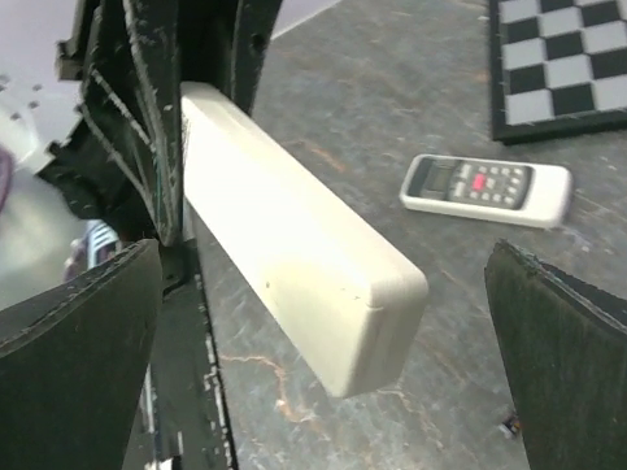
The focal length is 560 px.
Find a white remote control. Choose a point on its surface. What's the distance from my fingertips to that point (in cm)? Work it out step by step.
Where the fingertips would meet: pixel (323, 249), depth ≈ 15.0 cm
White remote control: pixel (503, 191), depth ≈ 44.8 cm
Forward = object depth - fingertip depth = 44.8 - 15.0 = 29.8 cm
Right of the fingertips ≈ 14.0 cm
Down from the fingertips ≈ -1.3 cm
Distance = √(forward² + right² + down²) = √(29.8² + 14.0² + (-1.3)²) = 33.0 cm
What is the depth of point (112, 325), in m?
0.114
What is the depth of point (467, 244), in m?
0.450
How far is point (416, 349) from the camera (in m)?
0.413
